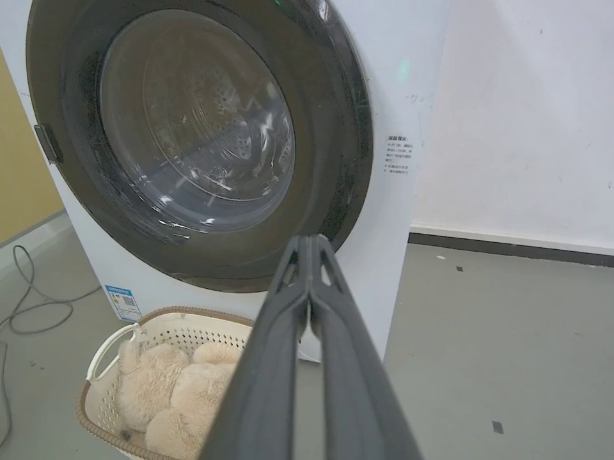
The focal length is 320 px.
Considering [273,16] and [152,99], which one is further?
[152,99]

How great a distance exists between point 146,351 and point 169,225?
9.13 inches

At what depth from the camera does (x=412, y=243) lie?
1.032 meters

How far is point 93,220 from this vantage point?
56.3 cm

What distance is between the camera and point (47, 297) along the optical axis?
0.846 metres

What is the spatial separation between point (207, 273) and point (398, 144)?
0.346 meters

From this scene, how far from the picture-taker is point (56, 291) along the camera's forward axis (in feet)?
2.831

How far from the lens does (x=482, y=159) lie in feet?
2.720

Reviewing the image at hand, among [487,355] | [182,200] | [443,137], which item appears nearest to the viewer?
[182,200]

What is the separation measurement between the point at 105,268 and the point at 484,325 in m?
0.852

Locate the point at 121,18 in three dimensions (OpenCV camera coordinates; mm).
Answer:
(-223, -255, 363)

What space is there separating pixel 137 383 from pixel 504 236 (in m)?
0.983

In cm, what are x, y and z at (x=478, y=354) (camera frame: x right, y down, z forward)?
(36.9, 26.9, 67.9)

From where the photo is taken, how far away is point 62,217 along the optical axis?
3.660ft

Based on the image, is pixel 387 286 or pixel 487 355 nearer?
pixel 387 286

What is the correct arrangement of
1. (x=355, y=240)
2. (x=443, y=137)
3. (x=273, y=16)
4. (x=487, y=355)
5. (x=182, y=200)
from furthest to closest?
1. (x=443, y=137)
2. (x=487, y=355)
3. (x=182, y=200)
4. (x=355, y=240)
5. (x=273, y=16)

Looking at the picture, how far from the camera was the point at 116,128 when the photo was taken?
470 millimetres

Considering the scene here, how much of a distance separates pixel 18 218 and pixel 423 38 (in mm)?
1238

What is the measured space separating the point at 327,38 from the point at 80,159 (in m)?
0.410

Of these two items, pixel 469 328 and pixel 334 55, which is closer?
pixel 334 55

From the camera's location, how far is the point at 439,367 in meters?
0.656

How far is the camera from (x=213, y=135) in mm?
469

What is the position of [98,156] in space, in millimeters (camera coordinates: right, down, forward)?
(-322, -113, 474)
